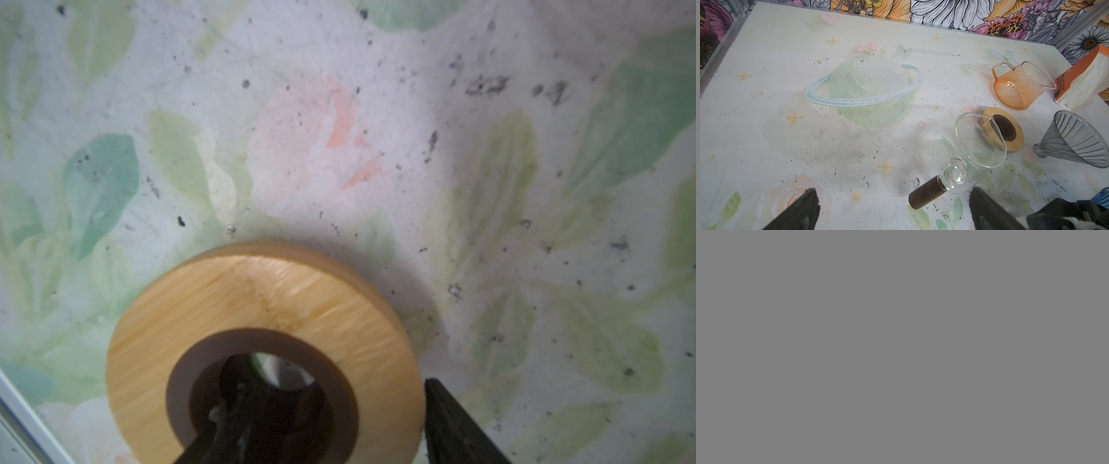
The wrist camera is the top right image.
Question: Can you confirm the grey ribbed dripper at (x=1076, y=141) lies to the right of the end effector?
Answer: yes

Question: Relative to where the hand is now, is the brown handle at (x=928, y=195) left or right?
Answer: right

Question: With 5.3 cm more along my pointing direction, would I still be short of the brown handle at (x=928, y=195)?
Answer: yes

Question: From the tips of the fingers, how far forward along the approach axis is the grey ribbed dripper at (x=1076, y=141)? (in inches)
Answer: roughly 7.8 in

